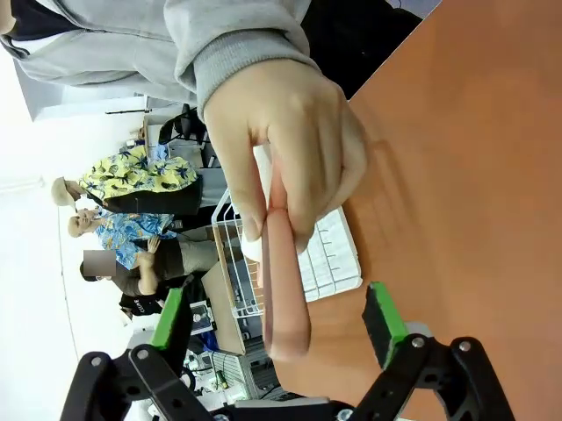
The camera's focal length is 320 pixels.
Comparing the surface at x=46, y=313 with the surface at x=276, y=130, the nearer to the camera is the surface at x=276, y=130.
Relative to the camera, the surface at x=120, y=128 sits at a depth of 4.32 metres.
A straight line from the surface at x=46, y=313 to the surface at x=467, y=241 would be 6.04 metres long.
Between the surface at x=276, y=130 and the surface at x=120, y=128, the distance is 4.96 metres.
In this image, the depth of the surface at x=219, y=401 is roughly 1.72 metres.
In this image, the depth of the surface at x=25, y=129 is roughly 3.46 metres.
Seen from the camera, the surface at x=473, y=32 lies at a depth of 0.31 metres.
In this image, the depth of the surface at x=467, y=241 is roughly 0.38 metres.
